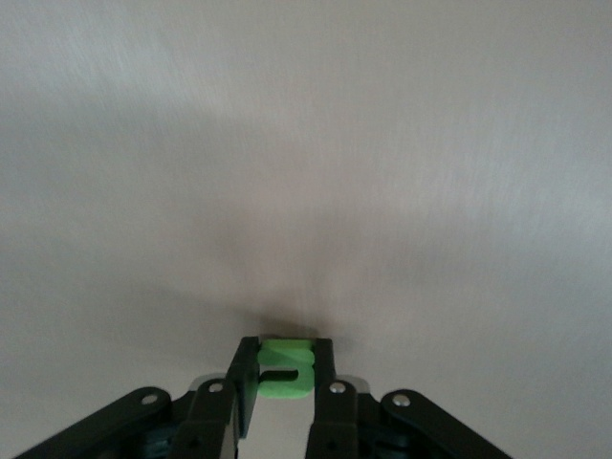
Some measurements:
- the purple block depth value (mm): not in the image
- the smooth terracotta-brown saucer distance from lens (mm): not in the image
- the green lowercase letter camera depth (mm): 152
